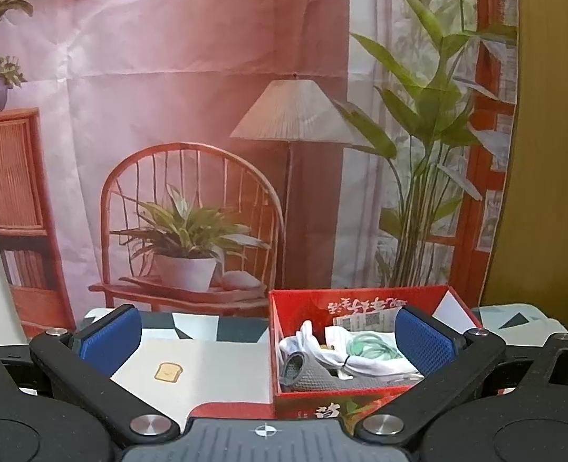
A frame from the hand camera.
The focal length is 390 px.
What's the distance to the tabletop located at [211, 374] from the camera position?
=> 59.4 cm or so.
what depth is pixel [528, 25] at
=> The camera is 64.1 cm from pixel [528, 25].
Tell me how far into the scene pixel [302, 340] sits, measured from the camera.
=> Roughly 51.5 cm.
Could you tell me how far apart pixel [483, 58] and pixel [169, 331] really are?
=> They're about 82.9 cm apart.
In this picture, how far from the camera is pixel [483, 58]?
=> It's roughly 68.4 cm from the lens.
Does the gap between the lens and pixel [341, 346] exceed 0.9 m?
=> No.
